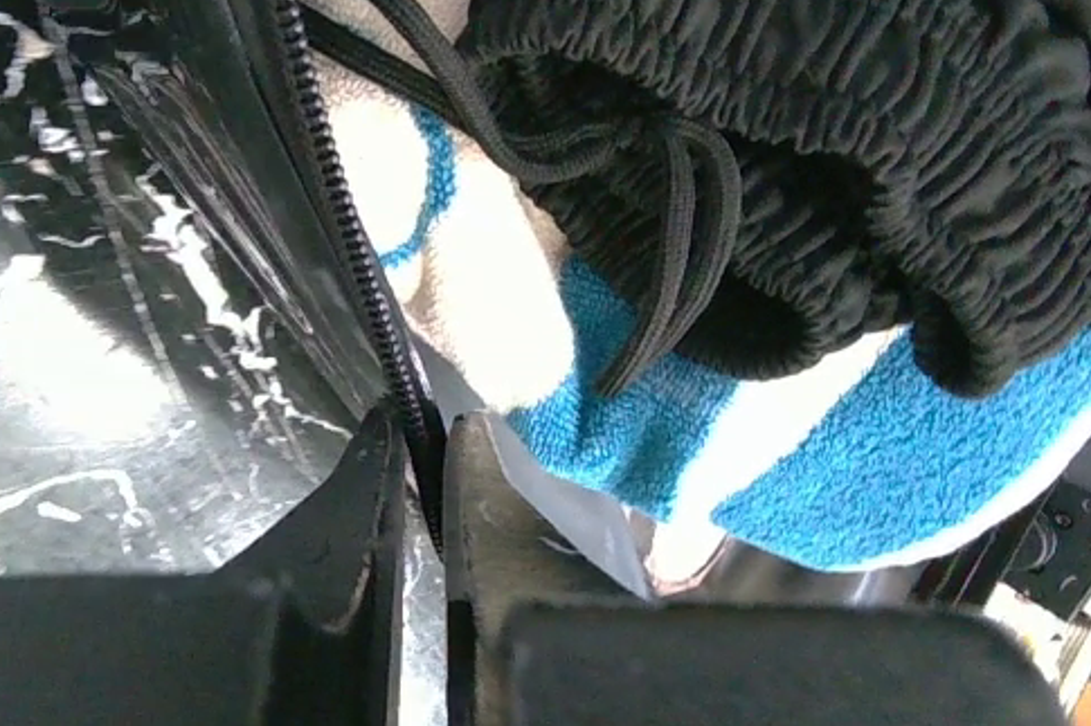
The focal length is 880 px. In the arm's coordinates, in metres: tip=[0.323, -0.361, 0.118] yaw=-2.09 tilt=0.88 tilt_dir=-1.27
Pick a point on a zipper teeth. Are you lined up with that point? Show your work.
Zipper teeth: pixel (388, 342)
Spot straight below the gripper: (164, 301)
Gap right in the image: about -0.018 m, after correcting for the viewing angle (in raw pixels, the point is right of the landing spot)
Gap up in the image: about 0.022 m, after correcting for the viewing angle (in raw pixels, the point is below the landing spot)
Image right, in the arm's axes = (cos(yaw), sin(yaw)) = (cos(-2.09), sin(-2.09)) = (-0.496, -0.868)
Image up, in the arm's axes = (-sin(yaw), cos(yaw)) = (0.868, -0.496)
Move = gap right * image right + gap up * image up = -0.018 * (-0.496, -0.868) + 0.022 * (0.868, -0.496) = (0.028, 0.005) m
Target = tip + move = (0.323, -0.361) + (0.028, 0.005) = (0.351, -0.356) m
Length of the move = sqrt(0.028^2 + 0.005^2) = 0.028 m
Lined up (within 0.02 m)? 0.028 >= 0.02, so no
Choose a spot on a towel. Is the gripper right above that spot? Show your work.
Towel: pixel (846, 461)
Spot straight below the gripper: (164, 301)
Gap right in the image: about 0.128 m
Gap up in the image: about -0.037 m
Image right, in the arm's axes = (cos(yaw), sin(yaw)) = (cos(-2.09), sin(-2.09)) = (-0.496, -0.868)
Image up, in the arm's axes = (-sin(yaw), cos(yaw)) = (0.868, -0.496)
Move = gap right * image right + gap up * image up = 0.128 * (-0.496, -0.868) + (-0.037) * (0.868, -0.496) = (-0.096, -0.093) m
Target = tip + move = (0.323, -0.361) + (-0.096, -0.093) = (0.227, -0.454) m
Length of the move = sqrt((-0.096)^2 + (-0.093)^2) = 0.134 m
Lined up (within 0.02 m)? 0.134 >= 0.02, so no
